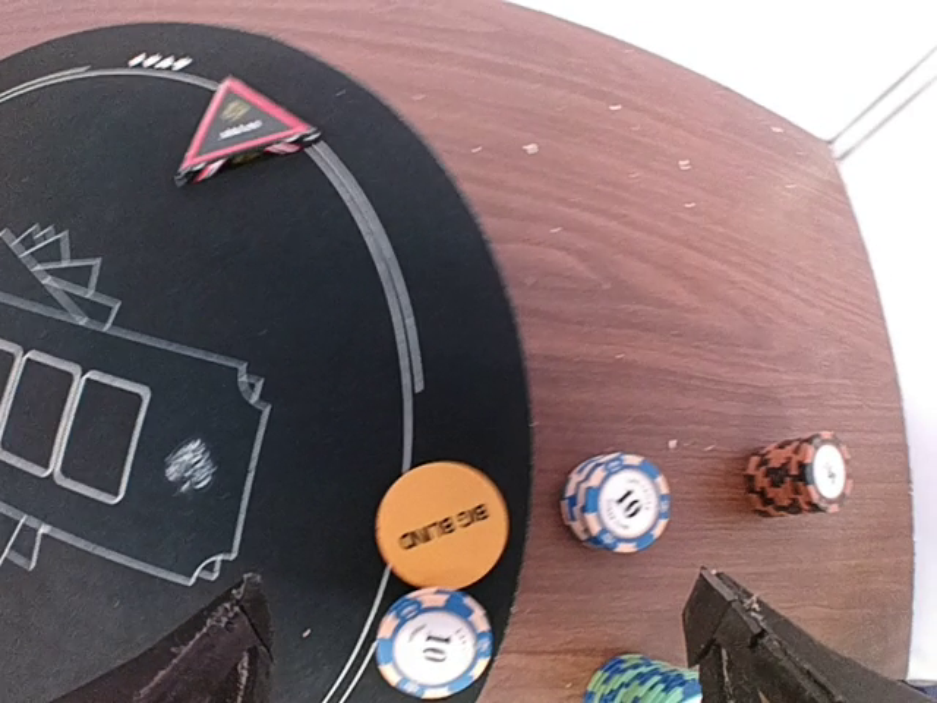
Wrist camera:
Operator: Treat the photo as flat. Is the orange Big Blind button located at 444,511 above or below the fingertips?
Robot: The orange Big Blind button located at 444,511 appears above the fingertips in the photo.
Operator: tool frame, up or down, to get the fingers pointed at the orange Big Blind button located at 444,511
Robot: In the gripper's frame, pointing straight at the orange Big Blind button located at 444,511 requires the gripper to move down.
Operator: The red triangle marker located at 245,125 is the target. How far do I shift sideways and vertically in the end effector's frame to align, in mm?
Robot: The in-plane displacement from the gripper axis to the red triangle marker located at 245,125 amounts to 112 mm to the left and 102 mm up.
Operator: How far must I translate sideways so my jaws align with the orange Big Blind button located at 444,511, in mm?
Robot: The side-to-side move that centers the gripper on the orange Big Blind button located at 444,511 is 14 mm to the left.
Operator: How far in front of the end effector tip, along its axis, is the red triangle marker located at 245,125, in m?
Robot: Depth-wise, along the approach, the red triangle marker located at 245,125 lies in front of the fingers by 0.167 m.
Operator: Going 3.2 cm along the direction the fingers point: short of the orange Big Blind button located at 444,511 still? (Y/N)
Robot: Y.
